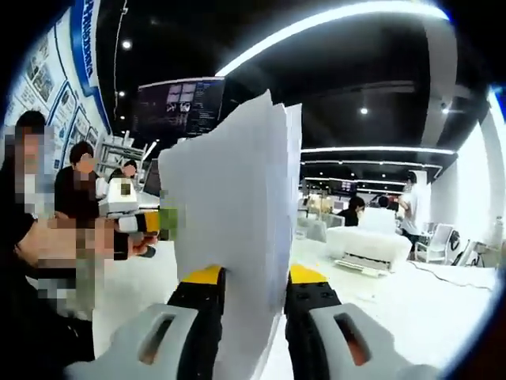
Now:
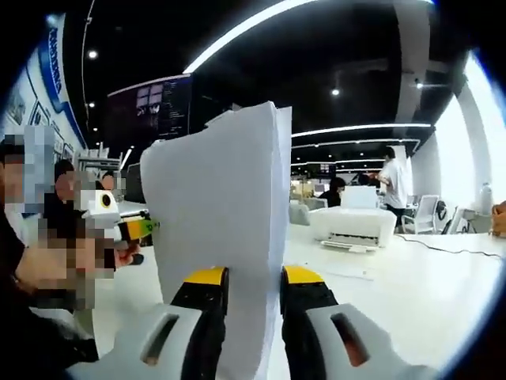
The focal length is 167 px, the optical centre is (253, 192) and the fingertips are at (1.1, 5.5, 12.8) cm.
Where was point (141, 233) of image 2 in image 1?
[158, 227]
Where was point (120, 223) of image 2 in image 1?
[137, 214]
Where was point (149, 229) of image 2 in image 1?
[166, 223]
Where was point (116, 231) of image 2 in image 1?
[132, 221]
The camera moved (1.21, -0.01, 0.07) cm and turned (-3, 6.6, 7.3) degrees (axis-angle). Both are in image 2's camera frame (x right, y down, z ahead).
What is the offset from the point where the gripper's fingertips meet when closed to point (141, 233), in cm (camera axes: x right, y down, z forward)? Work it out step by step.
Match in image 1: (158, 227)
Lens distortion: too large to triangulate
Estimated depth ≈ 18.3 cm
Right of the camera ≈ -15.1 cm
Down from the camera ≈ 5.6 cm
Offset = (right, down, depth) − fingertips = (-15.1, 5.6, 18.3) − (1.1, 5.5, 12.8) = (-16.2, 0.1, 5.5) cm
Is that point where the fingertips would close? no
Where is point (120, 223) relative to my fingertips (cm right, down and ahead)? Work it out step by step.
Match in image 1: (137, 214)
Lens distortion: too large to triangulate
Estimated depth ≈ 17.8 cm
Right of the camera ≈ -18.8 cm
Down from the camera ≈ 4.4 cm
Offset = (right, down, depth) − fingertips = (-18.8, 4.4, 17.8) − (1.1, 5.5, 12.8) = (-19.9, -1.1, 5.0) cm
Is that point where the fingertips would close? no
